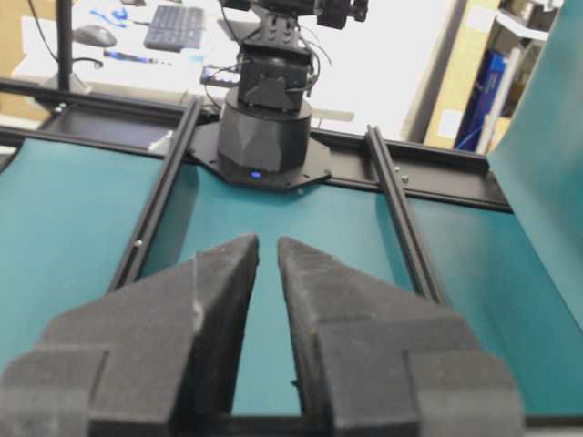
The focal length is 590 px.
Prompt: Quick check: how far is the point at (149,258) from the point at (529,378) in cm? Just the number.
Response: 38.9

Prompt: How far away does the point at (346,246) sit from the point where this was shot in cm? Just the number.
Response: 69.6

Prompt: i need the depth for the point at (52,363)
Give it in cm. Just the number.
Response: 7.2

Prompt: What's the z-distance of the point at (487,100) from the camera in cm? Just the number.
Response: 233.3

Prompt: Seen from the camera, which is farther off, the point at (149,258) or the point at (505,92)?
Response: point at (505,92)

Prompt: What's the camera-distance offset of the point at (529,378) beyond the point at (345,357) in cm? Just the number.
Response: 47.4

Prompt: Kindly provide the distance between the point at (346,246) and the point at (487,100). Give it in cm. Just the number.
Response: 186.3

